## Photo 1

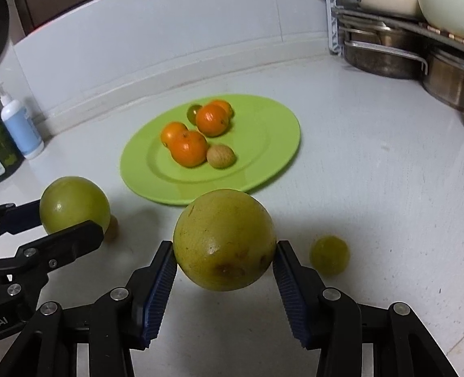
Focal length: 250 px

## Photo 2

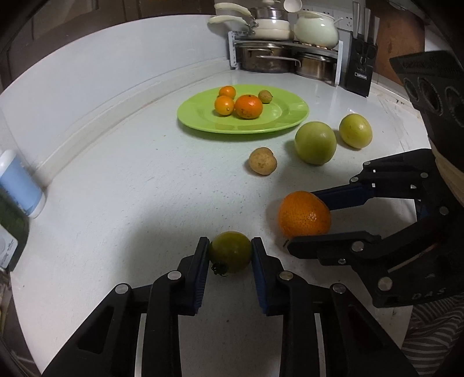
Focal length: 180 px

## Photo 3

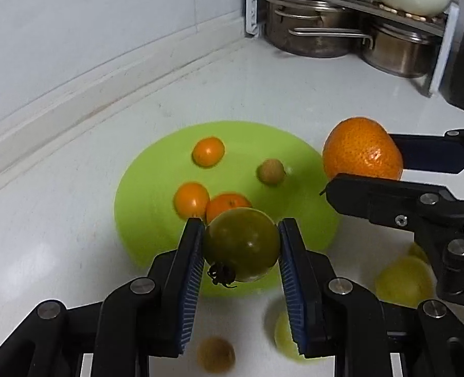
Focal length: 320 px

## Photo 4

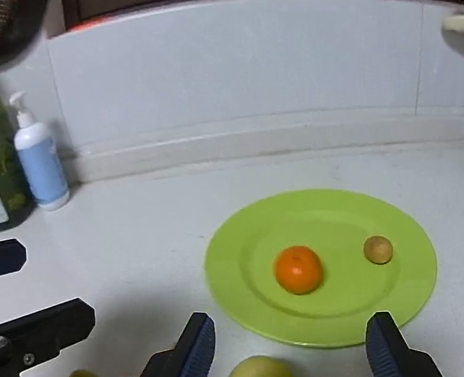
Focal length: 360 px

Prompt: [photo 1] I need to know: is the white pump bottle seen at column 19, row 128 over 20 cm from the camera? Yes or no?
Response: yes

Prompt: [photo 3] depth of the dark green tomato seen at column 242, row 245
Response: I'd estimate 10.5 cm.

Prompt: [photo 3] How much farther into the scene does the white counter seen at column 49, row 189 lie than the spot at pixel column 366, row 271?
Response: 7.7 cm more distance.

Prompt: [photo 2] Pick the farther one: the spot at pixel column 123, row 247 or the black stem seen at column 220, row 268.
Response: I think the spot at pixel column 123, row 247.

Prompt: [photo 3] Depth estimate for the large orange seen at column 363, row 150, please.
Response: 12.6 cm from the camera.

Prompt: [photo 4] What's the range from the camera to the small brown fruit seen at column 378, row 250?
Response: The depth is 30.2 cm.

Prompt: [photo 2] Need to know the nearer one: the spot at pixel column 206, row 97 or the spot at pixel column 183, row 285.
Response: Looks like the spot at pixel column 183, row 285.

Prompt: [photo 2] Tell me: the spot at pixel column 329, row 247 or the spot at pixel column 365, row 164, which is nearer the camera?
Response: Should be the spot at pixel column 329, row 247.

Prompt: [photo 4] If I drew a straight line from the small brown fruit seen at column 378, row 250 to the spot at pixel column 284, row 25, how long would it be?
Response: Around 35.4 cm, point to point.

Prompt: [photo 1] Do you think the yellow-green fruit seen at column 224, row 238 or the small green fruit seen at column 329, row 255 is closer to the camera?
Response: Pretty sure it's the yellow-green fruit.

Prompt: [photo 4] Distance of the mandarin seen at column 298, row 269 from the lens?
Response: That's 28.7 cm.

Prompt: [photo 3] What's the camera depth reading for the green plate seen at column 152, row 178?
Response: It's about 32.8 cm away.

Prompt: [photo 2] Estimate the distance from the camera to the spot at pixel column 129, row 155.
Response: Approximately 23.2 cm.

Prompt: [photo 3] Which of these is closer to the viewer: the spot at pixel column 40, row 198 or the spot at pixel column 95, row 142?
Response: The spot at pixel column 40, row 198 sits closer.

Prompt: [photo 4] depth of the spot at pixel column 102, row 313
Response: Maybe 31.6 cm.

